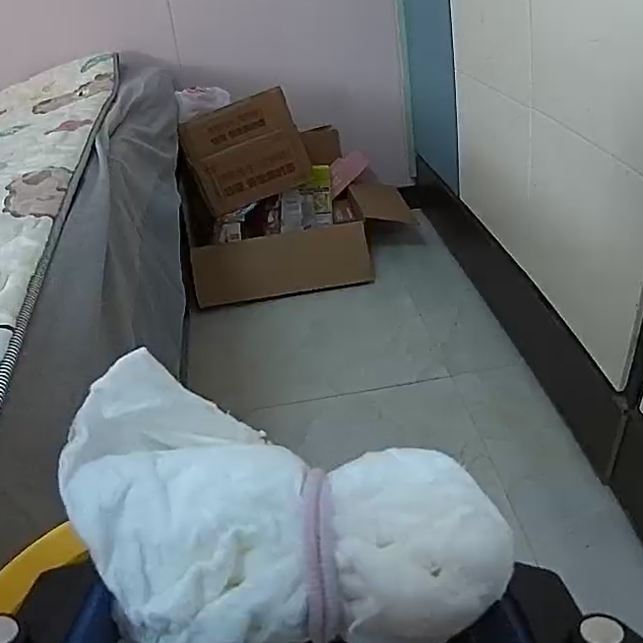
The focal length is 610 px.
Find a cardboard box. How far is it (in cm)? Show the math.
Location: (245, 155)
Edge pixels: (192, 173), (297, 131)
Size in the image = √((297 − 192)² + (173 − 131)²) = 113 px
True size ≈ 27.3 cm
Depth = focal length × true size / size in the image = 610 × 27.3 / 113 = 147.4 cm
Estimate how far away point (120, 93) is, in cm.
113.6
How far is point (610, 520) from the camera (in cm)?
84.0
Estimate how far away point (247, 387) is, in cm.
121.9
